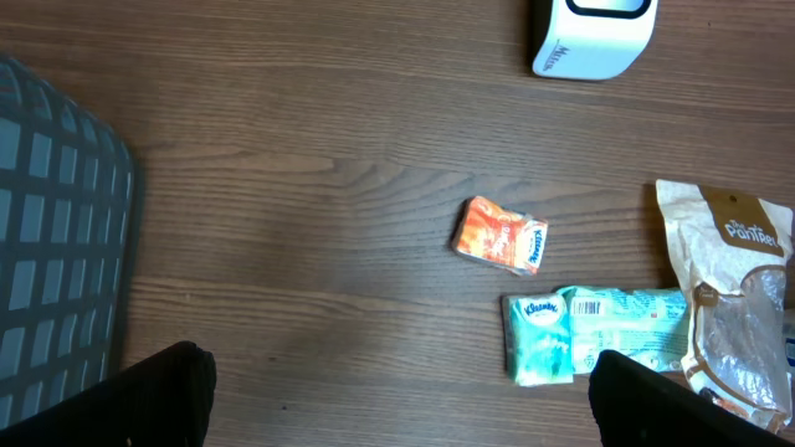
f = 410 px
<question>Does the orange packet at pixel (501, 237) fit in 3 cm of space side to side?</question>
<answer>no</answer>
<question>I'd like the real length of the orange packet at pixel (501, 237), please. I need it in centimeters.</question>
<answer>7.5 cm</answer>
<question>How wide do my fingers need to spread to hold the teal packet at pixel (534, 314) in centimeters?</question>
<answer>5.4 cm</answer>
